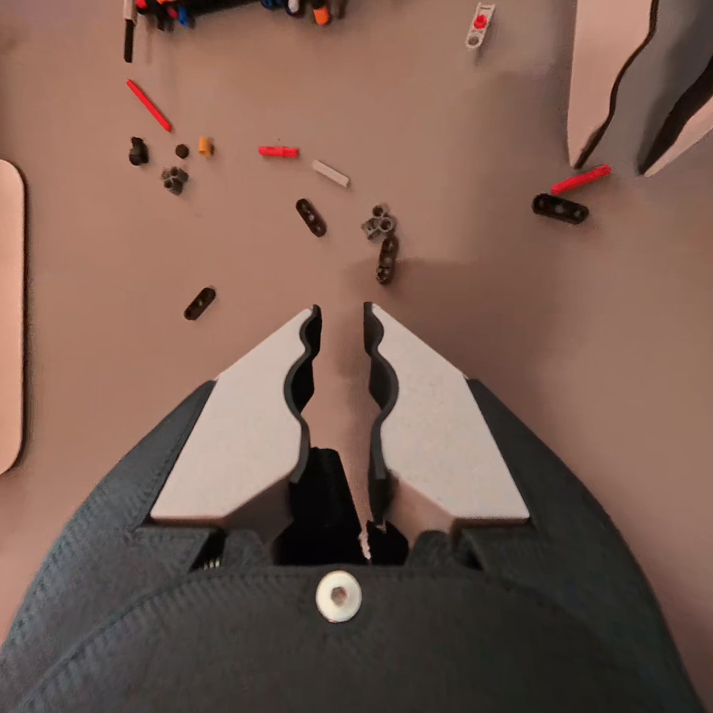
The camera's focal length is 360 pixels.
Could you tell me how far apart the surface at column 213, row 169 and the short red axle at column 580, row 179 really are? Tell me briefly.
About 19.6 centimeters.
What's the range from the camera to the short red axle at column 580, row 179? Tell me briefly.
Looks like 16.3 centimeters.
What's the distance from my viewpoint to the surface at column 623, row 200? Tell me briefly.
Roughly 16.4 centimeters.
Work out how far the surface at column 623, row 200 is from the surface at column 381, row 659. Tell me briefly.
~19.7 centimeters
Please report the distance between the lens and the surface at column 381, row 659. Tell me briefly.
Depth: 4.5 centimeters.
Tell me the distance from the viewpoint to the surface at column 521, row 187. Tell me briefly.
Its depth is about 17.4 centimeters.
